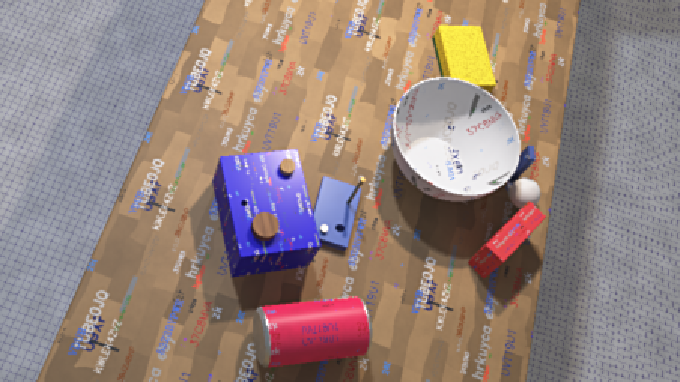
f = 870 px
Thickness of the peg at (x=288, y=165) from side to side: 1.9 centimetres
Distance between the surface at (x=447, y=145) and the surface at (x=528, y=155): 11.0 centimetres
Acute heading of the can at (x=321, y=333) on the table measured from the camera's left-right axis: 12°
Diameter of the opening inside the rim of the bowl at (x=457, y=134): 16.3 centimetres
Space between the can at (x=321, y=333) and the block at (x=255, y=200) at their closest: 5.1 centimetres
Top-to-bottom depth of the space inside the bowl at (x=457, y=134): 8.2 centimetres
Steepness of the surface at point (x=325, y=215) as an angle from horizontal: 1°
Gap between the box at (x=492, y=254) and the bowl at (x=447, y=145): 3.9 centimetres
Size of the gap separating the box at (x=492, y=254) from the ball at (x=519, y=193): 1.4 centimetres
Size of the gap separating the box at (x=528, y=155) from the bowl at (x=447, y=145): 2.4 centimetres
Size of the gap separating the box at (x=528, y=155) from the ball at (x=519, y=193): 0.7 centimetres
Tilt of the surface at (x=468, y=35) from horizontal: 0°
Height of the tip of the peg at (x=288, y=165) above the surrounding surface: 0.9 centimetres
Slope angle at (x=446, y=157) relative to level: 0°
